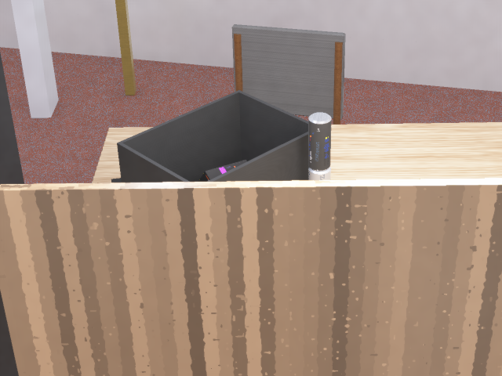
Give me the range from the camera to the can at (319, 141). (in metres)
Answer: 2.15 m from the camera.
What's nearer the camera in this picture, the spot at (234, 124) or the spot at (492, 236)?
Answer: I'd say the spot at (492, 236).
Find the distance between the spot at (486, 146) and the camera. (in metres)
Answer: About 2.62 m.
Work out how far the can at (319, 141) is from the spot at (283, 171). (in metres)
Answer: Around 0.14 m, point to point.
Which is closer to the camera if you compare the spot at (283, 171) and the spot at (308, 276)?
Answer: The closer one is the spot at (308, 276).
From where the camera is, is the spot at (283, 149) the more distant one compared to the spot at (374, 18)? Answer yes or no.
Answer: no
Now find how far the spot at (492, 236) is from the spot at (234, 124). (in metres)
Answer: Somewhere around 1.01 m.
